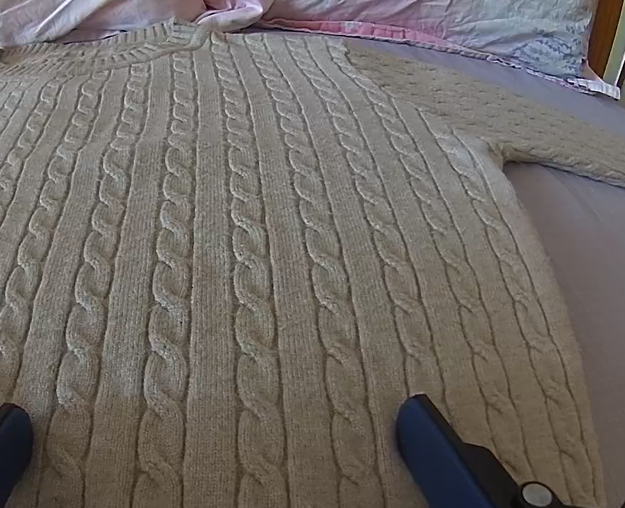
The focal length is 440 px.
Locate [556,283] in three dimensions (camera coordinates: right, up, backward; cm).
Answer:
(10.6, -1.1, -16.8)

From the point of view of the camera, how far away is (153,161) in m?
0.193

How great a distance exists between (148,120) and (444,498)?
220 millimetres

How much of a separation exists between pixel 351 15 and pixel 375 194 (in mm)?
280

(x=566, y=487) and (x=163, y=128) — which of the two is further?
(x=163, y=128)

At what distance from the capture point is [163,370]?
0.120 m

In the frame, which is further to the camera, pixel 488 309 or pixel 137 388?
pixel 488 309

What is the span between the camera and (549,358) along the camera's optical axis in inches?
5.56

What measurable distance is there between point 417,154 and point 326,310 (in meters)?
0.117

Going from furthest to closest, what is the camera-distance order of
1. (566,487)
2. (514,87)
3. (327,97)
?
(514,87), (327,97), (566,487)

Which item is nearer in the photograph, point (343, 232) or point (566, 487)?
point (566, 487)

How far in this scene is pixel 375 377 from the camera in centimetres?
13.0

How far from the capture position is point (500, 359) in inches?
5.49

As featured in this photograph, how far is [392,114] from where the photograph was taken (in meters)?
0.255

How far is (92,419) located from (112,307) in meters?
0.040

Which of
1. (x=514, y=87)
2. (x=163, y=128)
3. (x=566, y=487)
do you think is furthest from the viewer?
(x=514, y=87)

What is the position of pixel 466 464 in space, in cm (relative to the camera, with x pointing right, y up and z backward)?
(3.5, -4.4, -8.3)

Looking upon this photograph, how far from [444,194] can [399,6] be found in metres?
0.271

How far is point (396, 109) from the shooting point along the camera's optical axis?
26.2cm

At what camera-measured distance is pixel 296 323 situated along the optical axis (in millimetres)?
140

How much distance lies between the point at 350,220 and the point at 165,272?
0.250 feet

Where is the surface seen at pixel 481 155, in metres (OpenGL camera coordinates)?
(0.097, 0.055, -0.231)

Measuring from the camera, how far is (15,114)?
0.718 feet
